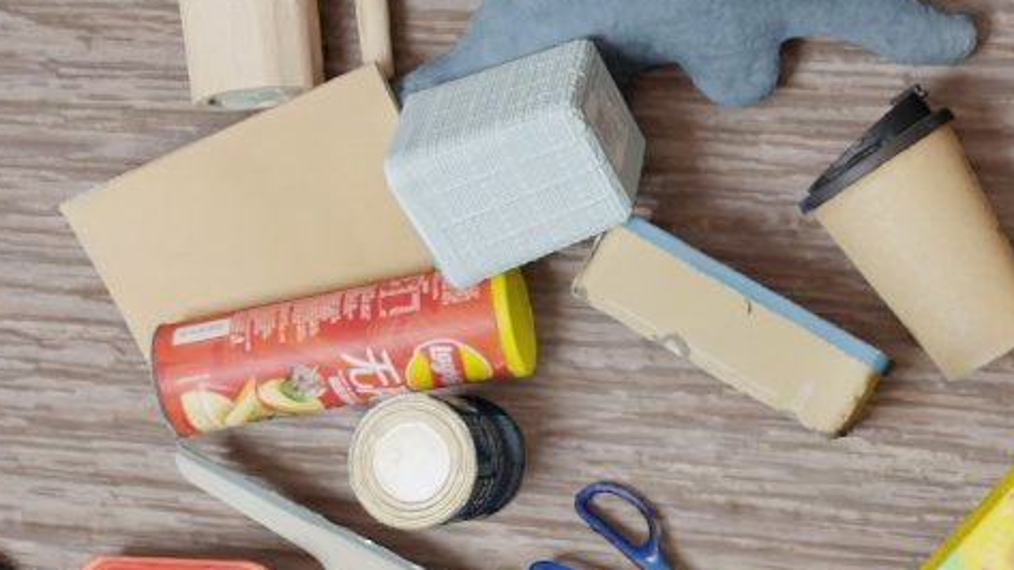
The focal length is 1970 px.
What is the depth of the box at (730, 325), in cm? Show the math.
Edge pixels: (592, 250), (865, 401)
Physical size parallel to the image plane ≈ 17.0 cm
Apparent size = √((865 − 592)² + (401 − 250)²) = 312 px
Distance = focal length × physical size / apparent size = 1970 × 17.0 / 312 = 107.3 cm
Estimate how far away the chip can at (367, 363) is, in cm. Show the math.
Edge pixels: (154, 382), (532, 314)
Physical size parallel to the image plane ≈ 22.2 cm
Apparent size = √((532 − 154)² + (382 − 314)²) = 384 px
Distance = focal length × physical size / apparent size = 1970 × 22.2 / 384 = 113.9 cm
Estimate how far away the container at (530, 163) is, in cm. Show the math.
Edge pixels: (399, 206), (631, 112)
Physical size parallel to the image plane ≈ 13.5 cm
Apparent size = √((631 − 399)² + (206 − 112)²) = 250 px
Distance = focal length × physical size / apparent size = 1970 × 13.5 / 250 = 106.4 cm
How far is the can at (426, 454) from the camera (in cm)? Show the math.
Edge pixels: (348, 460), (526, 460)
Physical size parallel to the image plane ≈ 10.0 cm
Apparent size = 526 − 348 = 178 px
Distance = focal length × physical size / apparent size = 1970 × 10.0 / 178 = 110.7 cm
